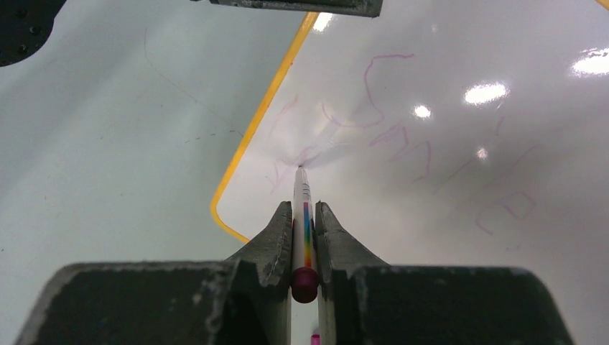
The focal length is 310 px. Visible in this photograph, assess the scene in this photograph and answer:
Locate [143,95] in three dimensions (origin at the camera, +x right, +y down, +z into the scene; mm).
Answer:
(-165, -79, 311)

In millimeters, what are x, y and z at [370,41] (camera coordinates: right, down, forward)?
(36, -75, 174)

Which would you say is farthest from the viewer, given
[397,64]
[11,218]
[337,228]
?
[11,218]

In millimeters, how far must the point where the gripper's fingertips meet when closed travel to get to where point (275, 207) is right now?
116

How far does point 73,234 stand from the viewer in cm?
28.4

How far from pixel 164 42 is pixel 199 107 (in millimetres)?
78

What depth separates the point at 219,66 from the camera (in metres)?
0.329

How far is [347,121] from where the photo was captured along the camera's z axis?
0.202 metres

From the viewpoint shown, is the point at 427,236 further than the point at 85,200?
No

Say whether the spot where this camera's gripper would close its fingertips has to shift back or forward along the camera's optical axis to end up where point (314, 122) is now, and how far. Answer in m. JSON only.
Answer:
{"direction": "forward", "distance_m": 0.058}

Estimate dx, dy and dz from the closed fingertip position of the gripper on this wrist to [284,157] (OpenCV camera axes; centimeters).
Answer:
(-1.6, -3.0, 8.0)

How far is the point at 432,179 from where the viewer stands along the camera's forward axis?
0.695ft

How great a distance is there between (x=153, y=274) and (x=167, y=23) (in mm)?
361

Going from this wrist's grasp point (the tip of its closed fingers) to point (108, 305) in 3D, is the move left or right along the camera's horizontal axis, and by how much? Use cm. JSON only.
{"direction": "left", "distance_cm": 2.0}

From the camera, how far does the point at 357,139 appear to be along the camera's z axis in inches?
8.19

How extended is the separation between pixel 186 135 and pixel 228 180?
9.6 cm

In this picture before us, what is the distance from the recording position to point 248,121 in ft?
1.077

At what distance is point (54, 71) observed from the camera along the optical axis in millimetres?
298

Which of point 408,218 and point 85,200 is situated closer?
point 408,218

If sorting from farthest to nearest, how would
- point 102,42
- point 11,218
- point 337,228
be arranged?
point 102,42, point 11,218, point 337,228

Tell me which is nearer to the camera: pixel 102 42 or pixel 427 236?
pixel 427 236

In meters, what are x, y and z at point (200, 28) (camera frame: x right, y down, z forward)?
(-0.115, -0.157, 0.330)

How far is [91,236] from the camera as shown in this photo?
28.7 cm

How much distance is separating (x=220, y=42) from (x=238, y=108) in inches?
3.01

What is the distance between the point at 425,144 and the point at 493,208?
0.231ft

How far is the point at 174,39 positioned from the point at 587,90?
34.4cm

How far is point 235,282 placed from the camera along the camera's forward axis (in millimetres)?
40
